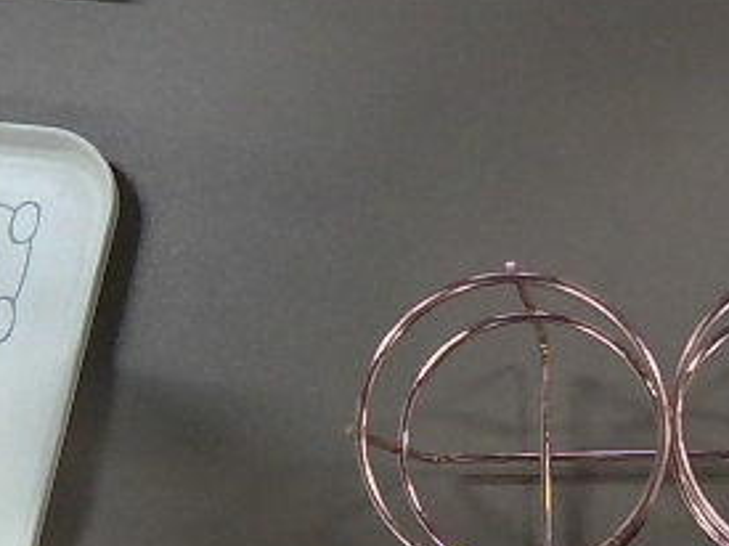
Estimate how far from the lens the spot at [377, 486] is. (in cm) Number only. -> 46.7
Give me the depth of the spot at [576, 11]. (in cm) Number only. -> 50.7
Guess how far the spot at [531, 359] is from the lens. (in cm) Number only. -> 46.9
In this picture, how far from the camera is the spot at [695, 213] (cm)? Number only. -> 47.2
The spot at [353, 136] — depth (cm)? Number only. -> 51.1
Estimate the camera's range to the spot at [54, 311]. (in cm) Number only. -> 51.4
